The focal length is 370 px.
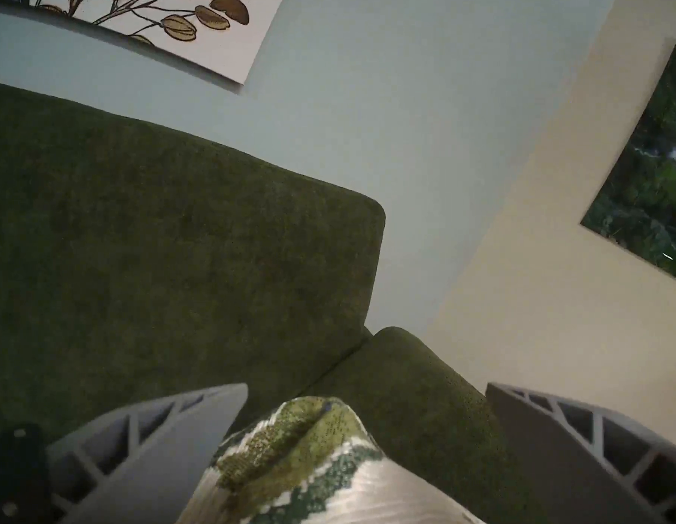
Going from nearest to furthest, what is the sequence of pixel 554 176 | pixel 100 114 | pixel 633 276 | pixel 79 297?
pixel 79 297 < pixel 100 114 < pixel 633 276 < pixel 554 176

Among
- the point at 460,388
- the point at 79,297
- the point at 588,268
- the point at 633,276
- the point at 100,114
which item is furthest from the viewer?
the point at 588,268

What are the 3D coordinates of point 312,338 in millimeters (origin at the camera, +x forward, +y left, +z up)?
(645, 46, -137)

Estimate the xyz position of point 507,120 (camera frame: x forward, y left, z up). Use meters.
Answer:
(1.284, -0.619, 0.529)

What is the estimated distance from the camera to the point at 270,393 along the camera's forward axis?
61.8 cm

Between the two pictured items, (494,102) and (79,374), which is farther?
(494,102)

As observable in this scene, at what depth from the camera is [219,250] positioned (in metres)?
0.535

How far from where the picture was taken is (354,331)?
0.720 meters

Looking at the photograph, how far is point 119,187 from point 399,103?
0.811m

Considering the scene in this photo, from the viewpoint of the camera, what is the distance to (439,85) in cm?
106.2

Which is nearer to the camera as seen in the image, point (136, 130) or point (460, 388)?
point (136, 130)

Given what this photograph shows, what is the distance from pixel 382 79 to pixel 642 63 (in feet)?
3.574

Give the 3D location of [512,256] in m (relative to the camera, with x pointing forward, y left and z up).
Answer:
(1.494, -0.745, 0.032)

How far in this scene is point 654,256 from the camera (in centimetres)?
107.8

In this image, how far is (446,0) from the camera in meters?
0.926

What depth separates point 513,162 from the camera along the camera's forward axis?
4.677ft

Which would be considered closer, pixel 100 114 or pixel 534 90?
pixel 100 114

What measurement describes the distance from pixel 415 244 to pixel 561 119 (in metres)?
0.816

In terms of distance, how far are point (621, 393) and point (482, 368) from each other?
0.563 metres

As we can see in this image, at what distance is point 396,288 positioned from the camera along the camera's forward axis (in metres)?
1.458

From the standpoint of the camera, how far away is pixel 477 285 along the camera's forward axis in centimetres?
159.9

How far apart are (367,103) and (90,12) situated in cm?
66.5

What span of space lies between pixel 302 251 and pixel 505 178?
45.88 inches
